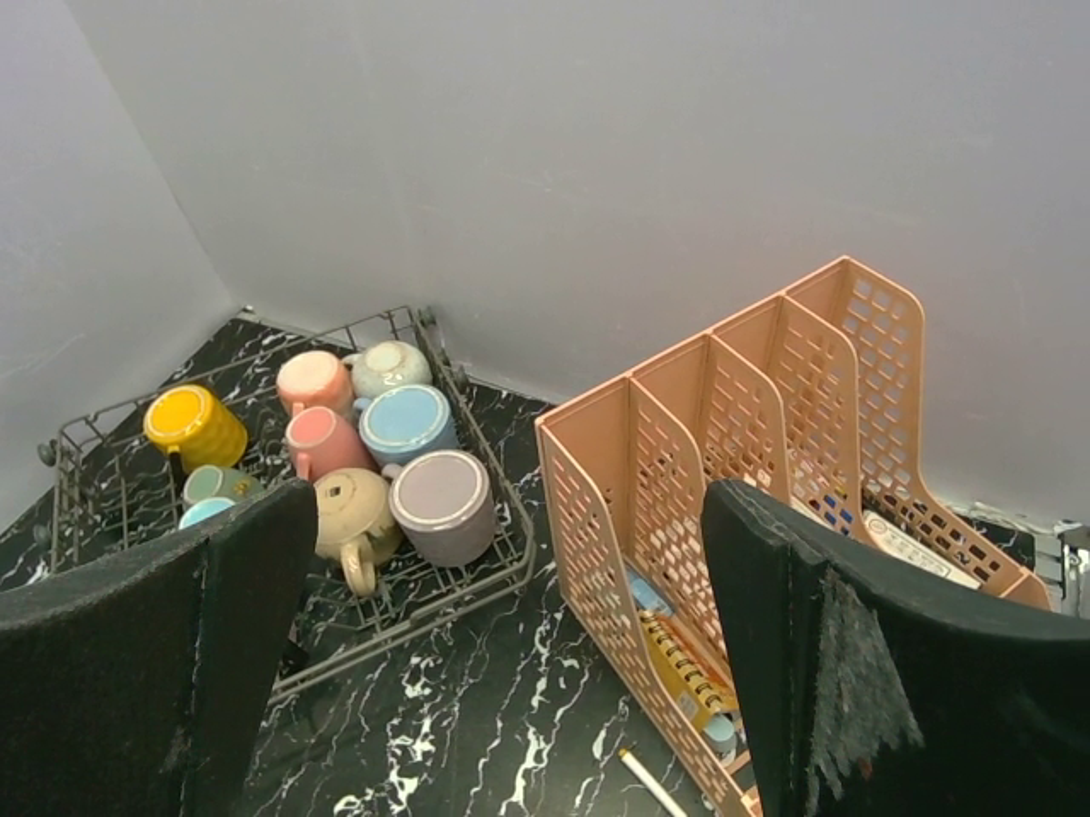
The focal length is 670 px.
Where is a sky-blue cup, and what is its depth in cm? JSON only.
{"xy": [406, 424], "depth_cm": 73.6}
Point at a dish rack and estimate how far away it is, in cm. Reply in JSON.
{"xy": [114, 485], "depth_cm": 83.8}
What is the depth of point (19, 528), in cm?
80.9
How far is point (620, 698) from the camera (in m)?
0.62
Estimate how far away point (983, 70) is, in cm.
46.5
